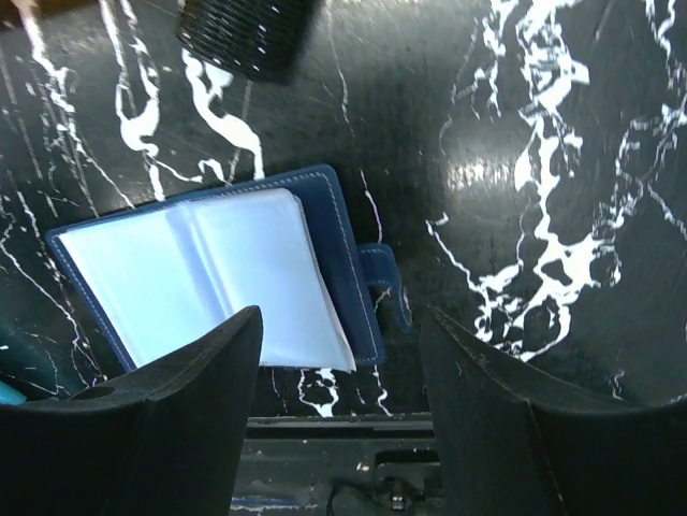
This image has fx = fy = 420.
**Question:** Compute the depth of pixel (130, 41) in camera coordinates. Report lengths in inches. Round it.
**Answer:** 7 in

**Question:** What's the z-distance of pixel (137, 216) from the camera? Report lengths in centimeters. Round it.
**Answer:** 20 cm

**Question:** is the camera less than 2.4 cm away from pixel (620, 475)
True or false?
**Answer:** False

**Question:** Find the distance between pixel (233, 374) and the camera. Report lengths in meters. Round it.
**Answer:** 0.11 m

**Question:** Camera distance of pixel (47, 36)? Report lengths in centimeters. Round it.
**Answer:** 18 cm

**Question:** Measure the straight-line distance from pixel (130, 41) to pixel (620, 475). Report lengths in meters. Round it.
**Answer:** 0.21 m

